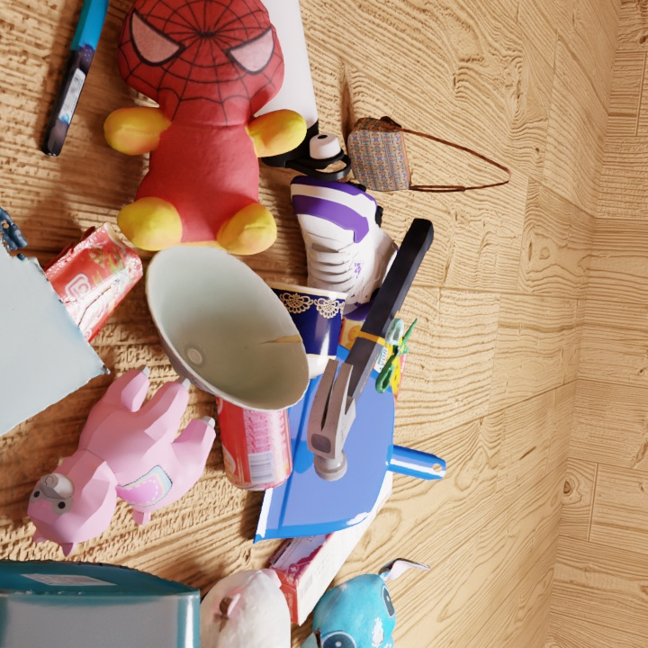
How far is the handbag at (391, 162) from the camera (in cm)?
94.6
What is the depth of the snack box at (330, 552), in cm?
102.5
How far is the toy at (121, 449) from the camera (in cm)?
63.0
